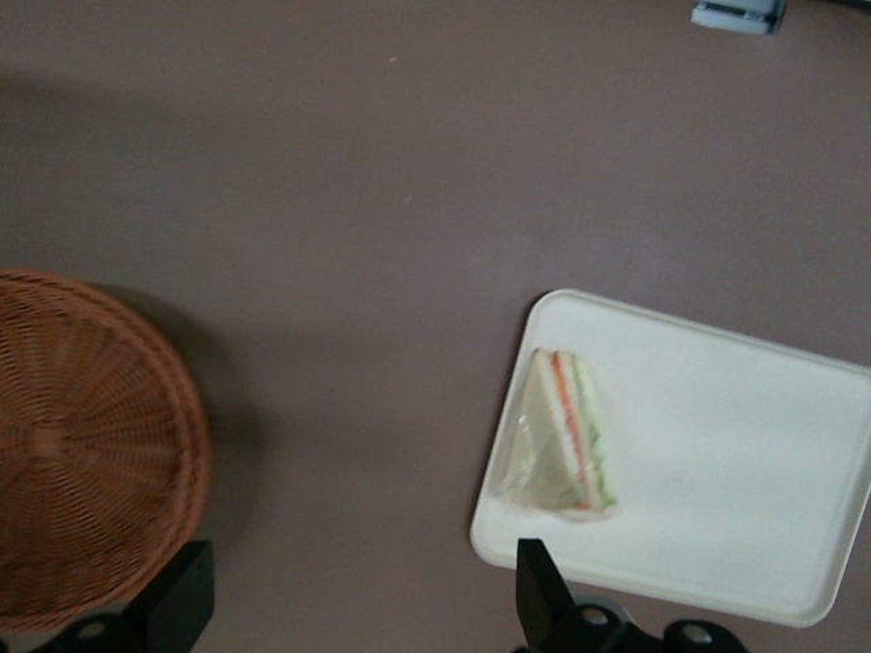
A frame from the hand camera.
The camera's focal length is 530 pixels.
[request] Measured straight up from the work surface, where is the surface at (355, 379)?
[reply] 0.0 inches
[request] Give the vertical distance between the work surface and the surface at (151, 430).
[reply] 0.6 inches
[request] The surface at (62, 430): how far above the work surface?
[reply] 0.7 inches
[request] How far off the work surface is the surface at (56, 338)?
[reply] 0.6 inches
